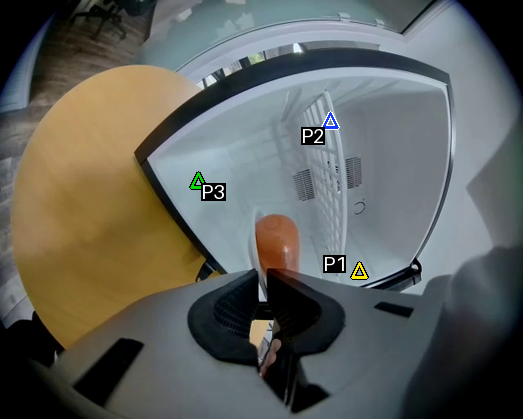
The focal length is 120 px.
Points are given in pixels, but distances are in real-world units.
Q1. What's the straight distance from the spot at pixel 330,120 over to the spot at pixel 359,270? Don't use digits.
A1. thirty-three centimetres

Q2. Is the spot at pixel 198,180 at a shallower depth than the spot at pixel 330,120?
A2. no

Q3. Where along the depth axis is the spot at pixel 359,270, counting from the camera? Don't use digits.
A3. twenty-four centimetres

